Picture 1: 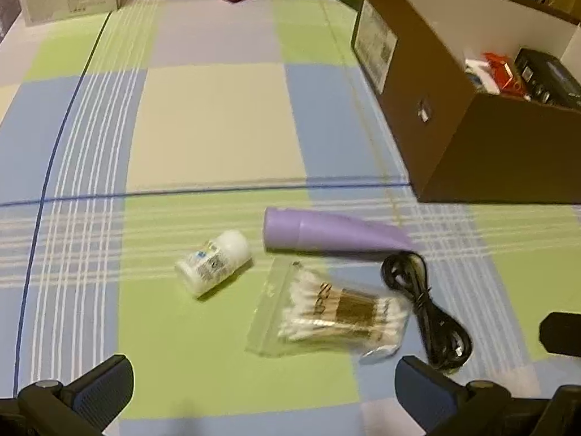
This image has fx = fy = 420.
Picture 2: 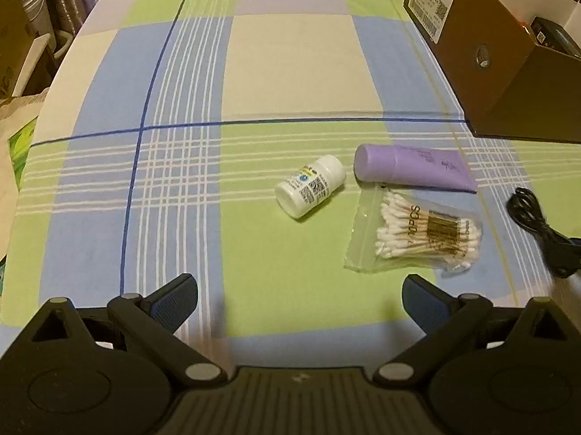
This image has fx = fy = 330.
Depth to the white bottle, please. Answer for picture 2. 22.0 cm.
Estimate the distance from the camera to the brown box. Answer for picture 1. 30.4 cm.
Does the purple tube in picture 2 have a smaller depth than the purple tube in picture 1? Yes.
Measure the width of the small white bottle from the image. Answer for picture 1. 2.6 cm.
